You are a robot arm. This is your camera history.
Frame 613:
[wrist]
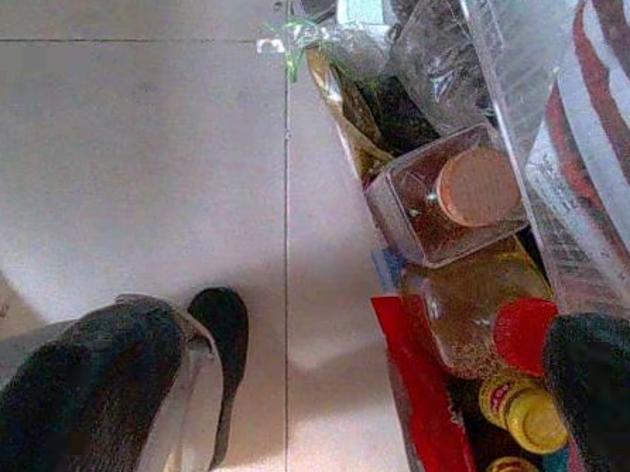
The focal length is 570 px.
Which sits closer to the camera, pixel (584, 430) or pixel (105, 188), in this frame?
pixel (584, 430)
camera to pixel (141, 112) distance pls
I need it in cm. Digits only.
62.8
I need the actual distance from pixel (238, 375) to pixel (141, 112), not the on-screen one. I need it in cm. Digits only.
30.3
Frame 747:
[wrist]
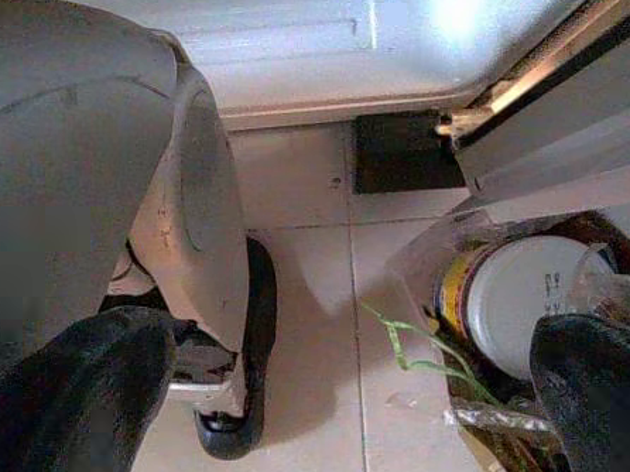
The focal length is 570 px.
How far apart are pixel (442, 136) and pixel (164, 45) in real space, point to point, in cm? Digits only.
34.0
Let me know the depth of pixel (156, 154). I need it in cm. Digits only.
16.2
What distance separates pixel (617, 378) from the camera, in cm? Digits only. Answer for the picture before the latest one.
7.9
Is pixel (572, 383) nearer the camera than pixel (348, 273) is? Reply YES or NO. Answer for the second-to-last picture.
YES
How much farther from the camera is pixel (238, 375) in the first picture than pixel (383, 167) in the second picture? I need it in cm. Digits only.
8.6
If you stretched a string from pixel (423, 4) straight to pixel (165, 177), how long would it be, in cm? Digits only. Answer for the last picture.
26.5
